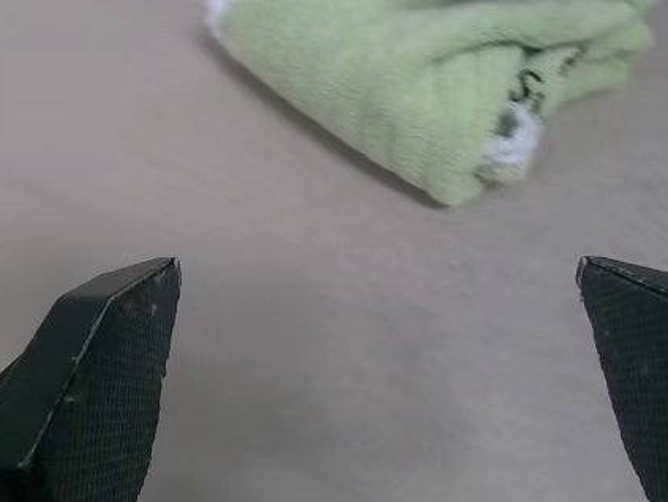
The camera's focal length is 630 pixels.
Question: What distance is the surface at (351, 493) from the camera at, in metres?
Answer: 0.153 m

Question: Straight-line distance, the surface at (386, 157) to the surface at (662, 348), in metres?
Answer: 0.135 m

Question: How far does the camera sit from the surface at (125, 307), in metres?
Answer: 0.080 m

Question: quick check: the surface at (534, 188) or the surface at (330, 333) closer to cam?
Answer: the surface at (330, 333)

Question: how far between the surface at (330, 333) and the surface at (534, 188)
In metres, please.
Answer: 0.099 m

